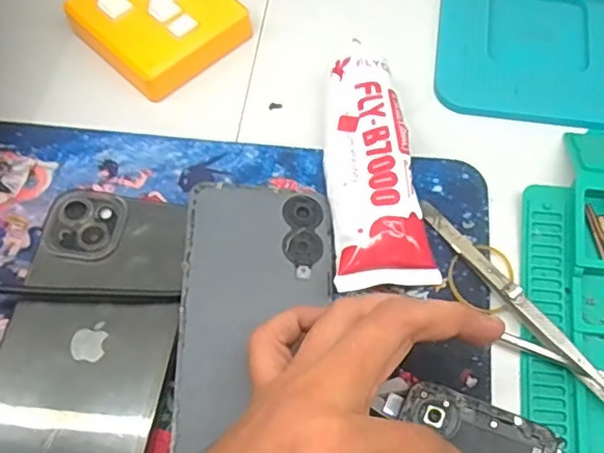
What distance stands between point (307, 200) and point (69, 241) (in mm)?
122

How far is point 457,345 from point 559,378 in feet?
0.176

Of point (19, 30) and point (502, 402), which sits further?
point (19, 30)

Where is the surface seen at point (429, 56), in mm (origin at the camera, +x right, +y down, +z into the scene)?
(81, -107, 409)

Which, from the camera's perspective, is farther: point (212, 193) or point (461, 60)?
point (461, 60)

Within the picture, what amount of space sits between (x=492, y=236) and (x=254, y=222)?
0.129 meters

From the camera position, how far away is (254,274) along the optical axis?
0.327 metres

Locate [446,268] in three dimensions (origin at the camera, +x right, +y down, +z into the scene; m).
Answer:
(0.077, 0.022, 0.337)

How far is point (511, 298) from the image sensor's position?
12.38 inches

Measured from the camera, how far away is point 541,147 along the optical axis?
0.376 m

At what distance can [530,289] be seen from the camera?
329 mm

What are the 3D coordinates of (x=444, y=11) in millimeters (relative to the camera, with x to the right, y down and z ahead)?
(94, -140, 427)

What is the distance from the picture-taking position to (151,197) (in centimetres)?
36.6

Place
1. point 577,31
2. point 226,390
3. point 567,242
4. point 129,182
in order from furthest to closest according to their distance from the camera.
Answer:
1. point 577,31
2. point 129,182
3. point 567,242
4. point 226,390

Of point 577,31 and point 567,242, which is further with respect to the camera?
point 577,31

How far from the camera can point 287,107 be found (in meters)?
0.399

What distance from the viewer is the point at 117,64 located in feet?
1.303

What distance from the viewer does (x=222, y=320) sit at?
0.314m

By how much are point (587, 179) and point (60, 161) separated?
0.290 meters

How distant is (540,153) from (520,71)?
0.061 m

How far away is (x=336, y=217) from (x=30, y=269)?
0.505 ft

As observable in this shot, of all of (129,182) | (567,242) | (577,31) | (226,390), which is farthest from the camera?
(577,31)

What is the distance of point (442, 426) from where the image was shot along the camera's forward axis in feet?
0.954
